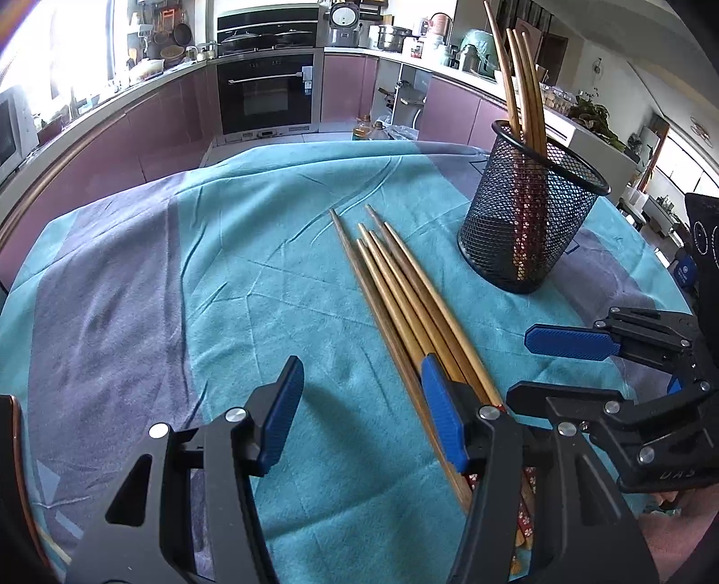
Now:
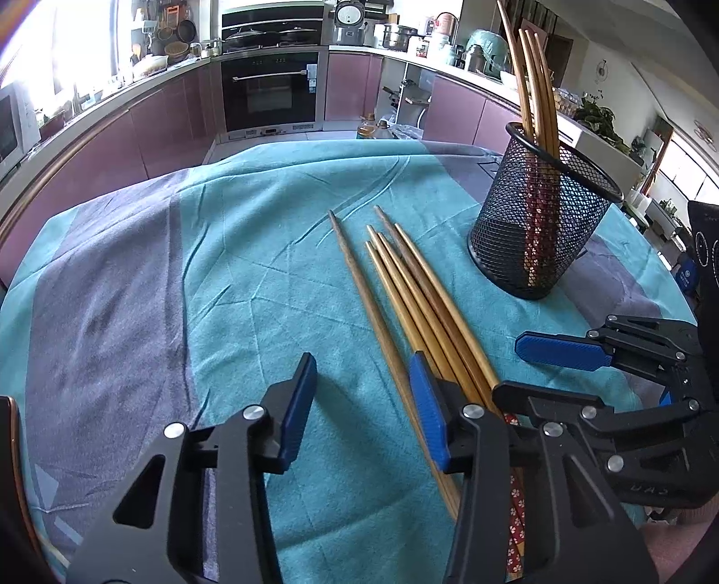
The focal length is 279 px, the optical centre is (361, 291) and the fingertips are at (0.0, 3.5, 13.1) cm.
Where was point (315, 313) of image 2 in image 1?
[308, 308]
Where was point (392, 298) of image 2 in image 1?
[382, 292]
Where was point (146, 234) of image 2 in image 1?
[146, 235]
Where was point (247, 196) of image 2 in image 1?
[244, 197]
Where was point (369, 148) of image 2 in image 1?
[364, 149]
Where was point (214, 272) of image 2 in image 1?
[212, 269]
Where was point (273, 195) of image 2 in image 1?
[269, 195]
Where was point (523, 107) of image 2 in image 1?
[510, 105]
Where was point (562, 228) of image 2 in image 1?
[548, 222]
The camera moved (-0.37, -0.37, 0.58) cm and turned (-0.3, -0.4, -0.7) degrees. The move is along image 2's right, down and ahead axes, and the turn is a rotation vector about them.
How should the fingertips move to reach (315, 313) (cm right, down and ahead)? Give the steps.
Same point in image 1: (308, 308)
Lens distortion: small
Without the rotation = (308, 308) rotated by (0.3, 0.4, 0.7) degrees = (310, 306)
Parallax in y = 306 - 313 = -7 px, too small to triangulate
Depth ≈ 14.3 cm
Right of the camera = (x - centre x) * depth / focal length = (315 - 361) * 14.3 / 279 = -2.4 cm
Down from the camera = (y - centre y) * depth / focal length = (313 - 291) * 14.3 / 279 = 1.1 cm
From the fingertips = (right, down, depth) - fingertips = (-2.4, 1.1, 14.3) - (0.0, 3.5, 13.1) = (-2.4, -2.4, 1.2) cm
Between the fingers? no
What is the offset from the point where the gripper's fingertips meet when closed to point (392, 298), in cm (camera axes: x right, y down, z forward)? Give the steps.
Same point in image 1: (382, 292)
Lens distortion: small
Without the rotation = (382, 292) rotated by (0.3, 0.4, 0.7) degrees = (384, 291)
Parallax in x = 384 - 392 = -8 px, too small to triangulate
Depth ≈ 15.3 cm
Right of the camera = (x - centre x) * depth / focal length = (392 - 361) * 15.3 / 279 = 1.7 cm
Down from the camera = (y - centre y) * depth / focal length = (298 - 291) * 15.3 / 279 = 0.4 cm
From the fingertips = (right, down, depth) - fingertips = (1.7, 0.4, 15.3) - (0.0, 3.5, 13.1) = (1.7, -3.1, 2.2) cm
Between the fingers? no
